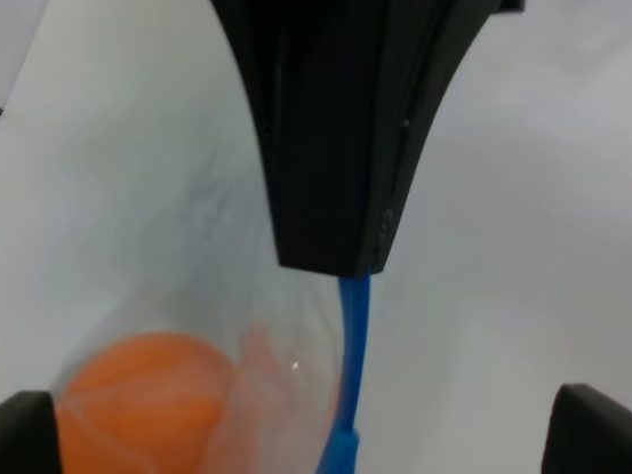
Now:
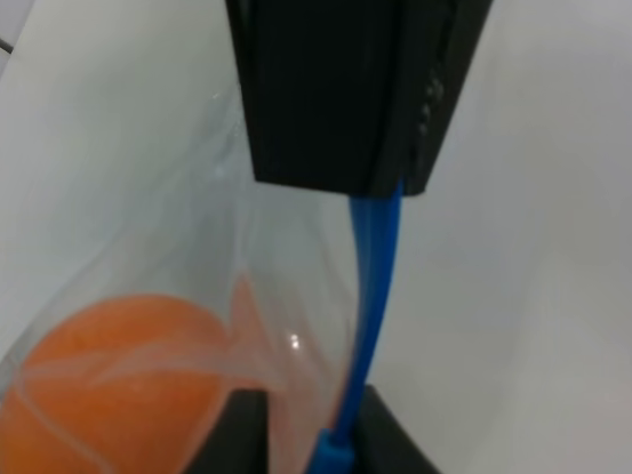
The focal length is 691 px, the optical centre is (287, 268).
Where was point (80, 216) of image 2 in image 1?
[75, 263]
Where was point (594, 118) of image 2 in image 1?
[507, 188]
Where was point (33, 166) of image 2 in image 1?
[26, 217]
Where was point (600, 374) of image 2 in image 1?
[516, 388]
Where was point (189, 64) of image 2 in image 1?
[170, 130]
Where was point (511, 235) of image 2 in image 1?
[446, 280]
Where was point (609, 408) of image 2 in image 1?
[523, 414]
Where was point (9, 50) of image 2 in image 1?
out of view
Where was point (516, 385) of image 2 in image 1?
[453, 399]
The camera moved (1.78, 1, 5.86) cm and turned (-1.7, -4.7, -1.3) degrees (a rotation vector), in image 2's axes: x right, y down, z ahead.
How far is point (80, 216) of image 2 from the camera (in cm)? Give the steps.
Match in image 1: (75, 263)
Lens distortion: small
Without the rotation = (75, 263) rotated by (1.7, 4.7, 1.3) degrees = (136, 239)
Shift in x = 136 − 80 = 56 px
Pixels from centre = 136 − 287 = -151 px
Depth = (focal length × move right − pixels from centre × move ahead) ÷ shift = (691 × 1.78 − (-151) × 5.86) ÷ 56 = (1229.98 − (-884.86)) ÷ 56 = 2114.84 ÷ 56 = 37.8 cm
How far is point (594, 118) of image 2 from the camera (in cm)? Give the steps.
Match in image 1: (507, 188)
Lens distortion: small
Without the rotation = (507, 188) rotated by (1.7, 4.7, 1.3) degrees = (574, 170)
Shift in y = 170 − 118 = 52 px
Pixels from centre = 170 − 268 = -98 px
Depth = (focal length × move down − pixels from centre × move ahead) ÷ shift = (691 × 1 − (-98) × 5.86) ÷ 52 = (691 − (-574.28)) ÷ 52 = 1265.28 ÷ 52 = 24.3 cm
